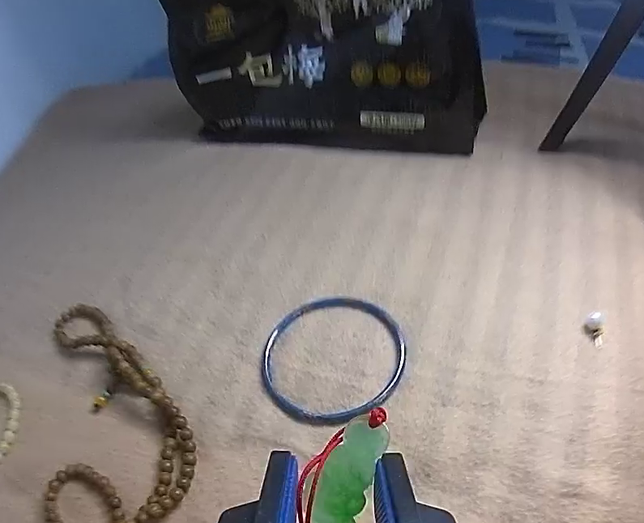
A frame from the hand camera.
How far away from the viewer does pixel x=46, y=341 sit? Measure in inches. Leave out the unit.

11.6

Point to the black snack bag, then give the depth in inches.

x=325, y=57, 13.5 inches

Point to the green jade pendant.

x=351, y=482

